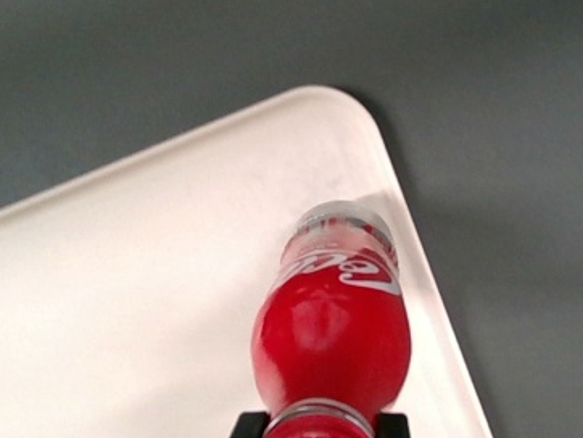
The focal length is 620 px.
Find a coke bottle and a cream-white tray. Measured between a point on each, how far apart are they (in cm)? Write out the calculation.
Coke bottle: at (329, 332), depth ≈ 16.6 cm
Cream-white tray: at (24, 348), depth ≈ 34.7 cm
Difference in the image plane ≈ 18.3 cm
Depth difference = 34.7 - 16.6 = 18.1 cm
Straight-line distance = √(difference in the image plane² + depth difference²) = √(18.3² + 18.1²) = 25.7 cm
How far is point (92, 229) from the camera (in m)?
0.334
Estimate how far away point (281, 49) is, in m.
0.312
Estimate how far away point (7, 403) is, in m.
0.353
